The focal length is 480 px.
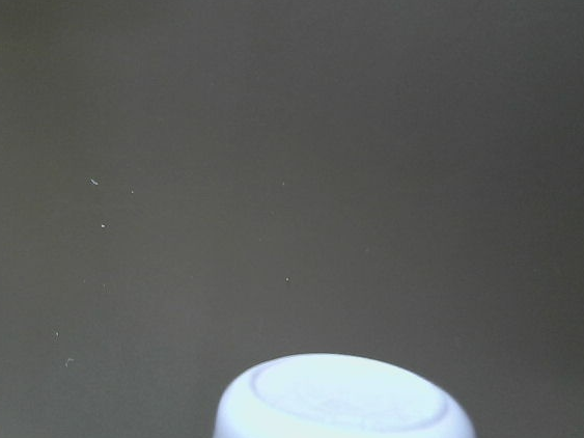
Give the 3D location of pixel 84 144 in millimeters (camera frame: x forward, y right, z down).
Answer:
(379, -163, -58)

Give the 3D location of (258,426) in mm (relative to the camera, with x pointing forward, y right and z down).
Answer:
(104, -7, 45)

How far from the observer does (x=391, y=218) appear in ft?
1.037

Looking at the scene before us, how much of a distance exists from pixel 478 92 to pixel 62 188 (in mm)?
321

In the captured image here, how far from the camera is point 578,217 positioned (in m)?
0.282

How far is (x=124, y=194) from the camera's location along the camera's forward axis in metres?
0.377

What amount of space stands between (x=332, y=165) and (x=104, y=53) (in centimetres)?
18.9

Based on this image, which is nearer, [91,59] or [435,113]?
[435,113]

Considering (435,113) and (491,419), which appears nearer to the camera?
(435,113)

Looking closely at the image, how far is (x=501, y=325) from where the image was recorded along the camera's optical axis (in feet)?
1.011

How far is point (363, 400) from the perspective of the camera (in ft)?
0.358

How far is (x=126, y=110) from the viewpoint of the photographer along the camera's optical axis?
0.360 meters

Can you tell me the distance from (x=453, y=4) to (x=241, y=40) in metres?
0.133

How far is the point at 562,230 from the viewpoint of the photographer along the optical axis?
0.286m

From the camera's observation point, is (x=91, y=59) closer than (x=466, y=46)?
No

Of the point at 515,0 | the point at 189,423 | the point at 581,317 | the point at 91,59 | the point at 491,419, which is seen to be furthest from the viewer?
the point at 189,423

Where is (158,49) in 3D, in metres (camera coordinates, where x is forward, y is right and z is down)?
(0.341, -0.094, -0.119)

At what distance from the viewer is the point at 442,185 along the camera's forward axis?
11.88 inches

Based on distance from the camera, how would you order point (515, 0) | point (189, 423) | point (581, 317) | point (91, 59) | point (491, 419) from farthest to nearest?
point (189, 423), point (91, 59), point (491, 419), point (581, 317), point (515, 0)

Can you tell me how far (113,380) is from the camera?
1.386 feet

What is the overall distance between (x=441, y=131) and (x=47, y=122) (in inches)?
11.85

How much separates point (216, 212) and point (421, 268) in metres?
0.151

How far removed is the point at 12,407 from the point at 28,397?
29 millimetres
